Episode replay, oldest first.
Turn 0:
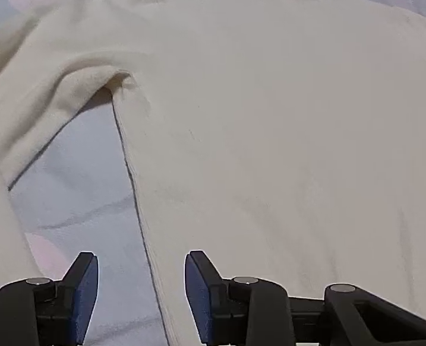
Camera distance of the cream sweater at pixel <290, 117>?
35.3 centimeters
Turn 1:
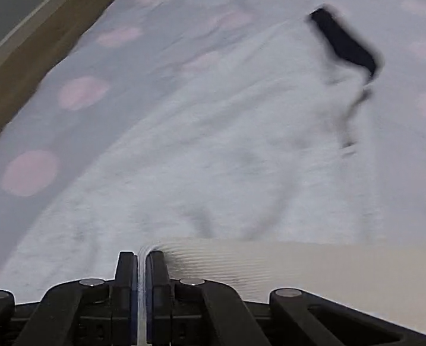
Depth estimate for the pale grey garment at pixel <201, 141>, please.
41.5 centimeters
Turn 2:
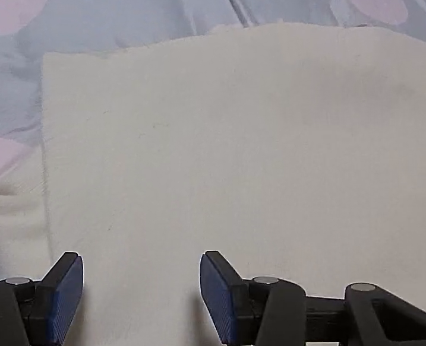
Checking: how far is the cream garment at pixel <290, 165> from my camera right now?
25.7 centimeters
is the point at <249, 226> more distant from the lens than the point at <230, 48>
no
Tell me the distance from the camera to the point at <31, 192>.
21.9 centimeters
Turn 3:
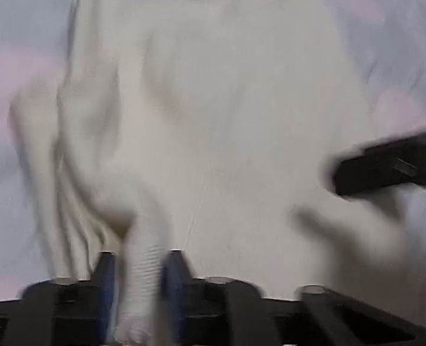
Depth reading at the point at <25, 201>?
21.8 centimeters
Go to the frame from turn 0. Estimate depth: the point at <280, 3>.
48.0 centimeters
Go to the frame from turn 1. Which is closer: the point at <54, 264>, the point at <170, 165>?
the point at <54, 264>
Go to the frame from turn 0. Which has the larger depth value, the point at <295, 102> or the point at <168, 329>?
the point at <295, 102>
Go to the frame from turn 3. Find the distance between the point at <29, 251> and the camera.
20.9 centimeters
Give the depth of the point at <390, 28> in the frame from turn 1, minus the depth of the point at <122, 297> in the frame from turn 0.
40.0 centimeters
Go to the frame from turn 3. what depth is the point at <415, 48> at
43.0 centimeters
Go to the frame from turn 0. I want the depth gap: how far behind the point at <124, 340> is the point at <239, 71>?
15.1 centimeters
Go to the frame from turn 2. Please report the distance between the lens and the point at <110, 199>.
22.1 centimeters
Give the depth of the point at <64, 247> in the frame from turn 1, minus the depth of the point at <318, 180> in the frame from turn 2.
8.0 centimeters
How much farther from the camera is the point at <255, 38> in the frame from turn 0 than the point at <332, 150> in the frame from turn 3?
16.6 centimeters
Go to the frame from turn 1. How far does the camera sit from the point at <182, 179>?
38.0 centimeters
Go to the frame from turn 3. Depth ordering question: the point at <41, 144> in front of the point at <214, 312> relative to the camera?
no
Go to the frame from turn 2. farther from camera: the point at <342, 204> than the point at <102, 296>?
yes
